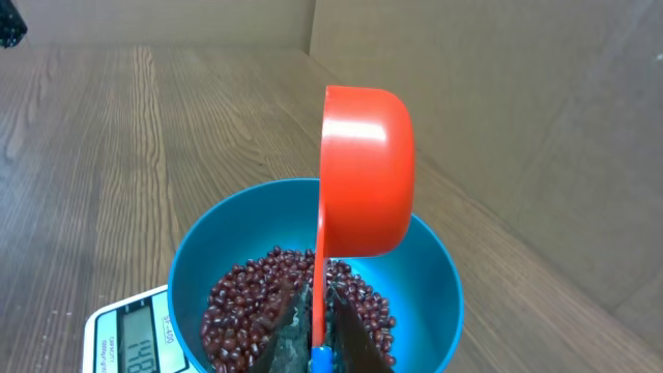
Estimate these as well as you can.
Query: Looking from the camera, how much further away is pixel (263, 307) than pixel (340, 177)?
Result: 127 mm
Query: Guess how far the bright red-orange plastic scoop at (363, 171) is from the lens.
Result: 94 mm
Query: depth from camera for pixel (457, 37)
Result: 454 mm
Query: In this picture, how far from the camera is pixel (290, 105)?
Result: 632 mm
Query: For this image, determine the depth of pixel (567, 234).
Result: 361 mm
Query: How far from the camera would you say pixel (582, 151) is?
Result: 335 mm
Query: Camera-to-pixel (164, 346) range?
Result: 231 mm
